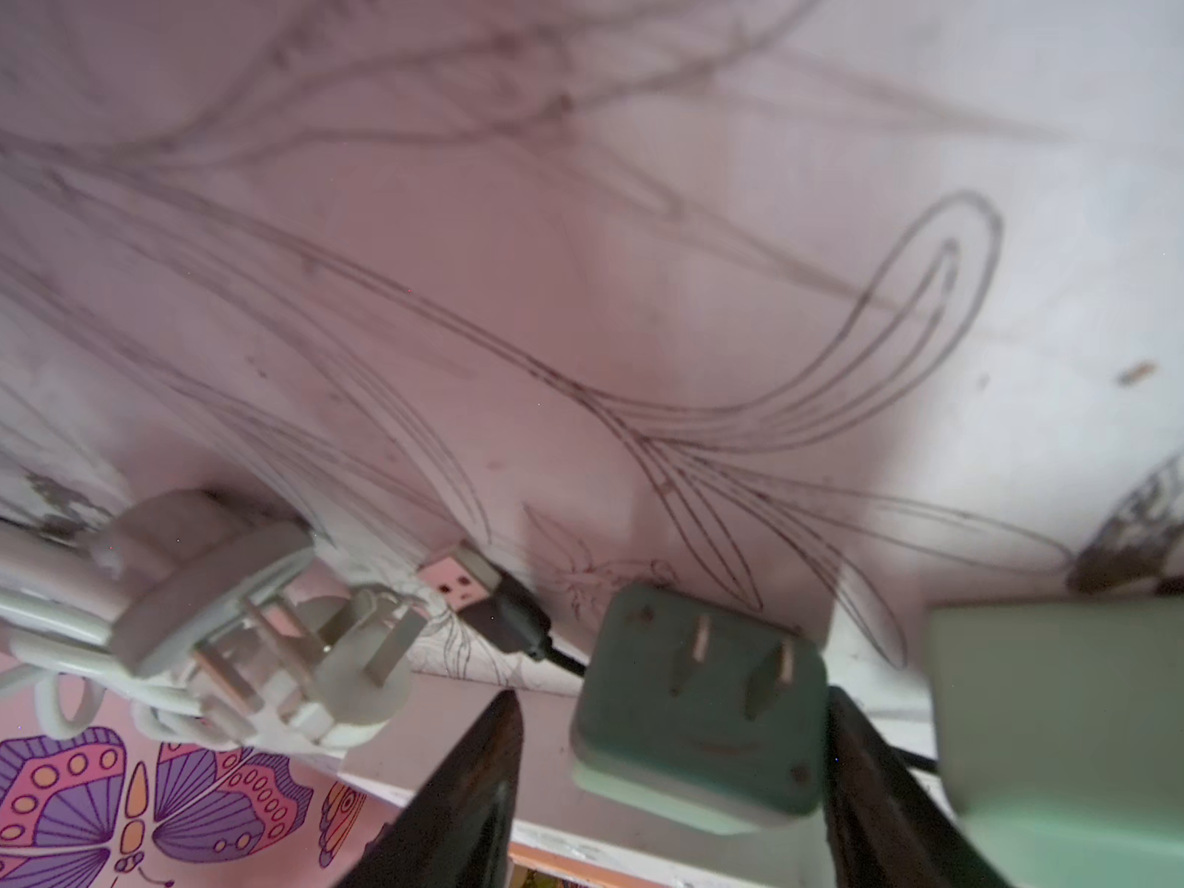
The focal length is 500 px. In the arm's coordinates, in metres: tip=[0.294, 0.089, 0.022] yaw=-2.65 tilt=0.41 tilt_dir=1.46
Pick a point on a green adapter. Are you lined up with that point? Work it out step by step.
Green adapter: pixel (700, 714)
Where the gripper would land: (670, 720)
Offset right in the picture ≈ 0.005 m
Offset up in the picture ≈ 0.012 m
Picture right, in the arm's axes = (cos(yaw), sin(yaw)) = (cos(-2.65), sin(-2.65)) = (-0.882, -0.472)
Picture up, in the arm's axes = (-sin(yaw), cos(yaw)) = (0.472, -0.882)
Move = offset right * picture right + offset up * picture up = 0.005 * (-0.882, -0.472) + 0.012 * (0.472, -0.882) = (0.001, -0.013) m
Goal = tip + move = (0.294, 0.089) + (0.001, -0.013) = (0.295, 0.076) m
Distance to move = sqrt(0.001^2 + (-0.013)^2) = 0.013 m
Lined up (within 0.02 m)? 0.013 < 0.02, so yes
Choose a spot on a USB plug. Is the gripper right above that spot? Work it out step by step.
USB plug: pixel (468, 584)
Where the gripper would land: (670, 720)
Offset right in the picture ≈ -0.045 m
Offset up in the picture ≈ 0.008 m
Picture right, in the arm's axes = (cos(yaw), sin(yaw)) = (cos(-2.65), sin(-2.65)) = (-0.882, -0.472)
Picture up, in the arm's axes = (-sin(yaw), cos(yaw)) = (0.472, -0.882)
Move = offset right * picture right + offset up * picture up = -0.045 * (-0.882, -0.472) + 0.008 * (0.472, -0.882) = (0.043, 0.014) m
Goal = tip + move = (0.294, 0.089) + (0.043, 0.014) = (0.337, 0.103) m
Distance to move = sqrt(0.043^2 + 0.014^2) = 0.045 m
Lined up (within 0.02 m)? 0.045 >= 0.02, so no
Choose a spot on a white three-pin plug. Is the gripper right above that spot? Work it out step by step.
White three-pin plug: pixel (213, 599)
Where the gripper would land: (670, 720)
Offset right in the picture ≈ -0.082 m
Offset up in the picture ≈ 0.020 m
Picture right, in the arm's axes = (cos(yaw), sin(yaw)) = (cos(-2.65), sin(-2.65)) = (-0.882, -0.472)
Picture up, in the arm's axes = (-sin(yaw), cos(yaw)) = (0.472, -0.882)
Move = offset right * picture right + offset up * picture up = -0.082 * (-0.882, -0.472) + 0.020 * (0.472, -0.882) = (0.082, 0.021) m
Goal = tip + move = (0.294, 0.089) + (0.082, 0.021) = (0.376, 0.110) m
Distance to move = sqrt(0.082^2 + 0.021^2) = 0.085 m
Lined up (within 0.02 m)? 0.085 >= 0.02, so no
